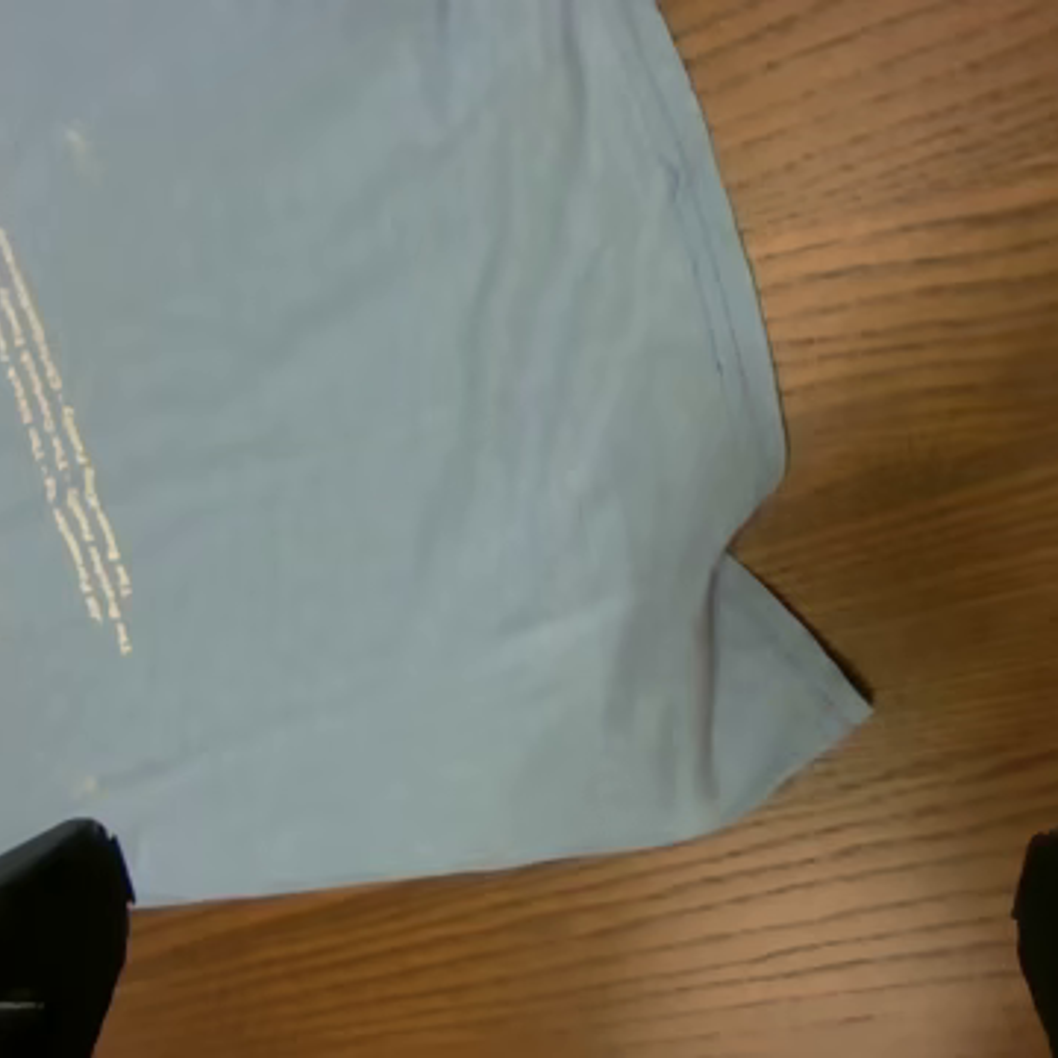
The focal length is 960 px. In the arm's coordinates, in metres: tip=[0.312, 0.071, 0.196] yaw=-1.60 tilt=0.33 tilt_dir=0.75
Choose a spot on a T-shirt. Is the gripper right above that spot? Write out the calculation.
T-shirt: at (210, 415)
Spot straight below the gripper: (730, 513)
Gap right in the picture ≈ -0.181 m
Gap up in the picture ≈ 0.025 m
Picture right, in the arm's axes = (cos(yaw), sin(yaw)) = (cos(-1.60), sin(-1.60)) = (-0.029, -1.000)
Picture up, in the arm's axes = (-sin(yaw), cos(yaw)) = (1.000, -0.029)
Move = gap right × picture right + gap up × picture up = -0.181 × (-0.029, -1.000) + 0.025 × (1.000, -0.029) = (0.030, 0.180) m
Target = tip + move = (0.312, 0.071) + (0.030, 0.180) = (0.342, 0.251) m
Distance to move = √(0.030² + 0.180²) = 0.182 m
Lined up (within 0.02 m)? 0.182 ≥ 0.02, so no
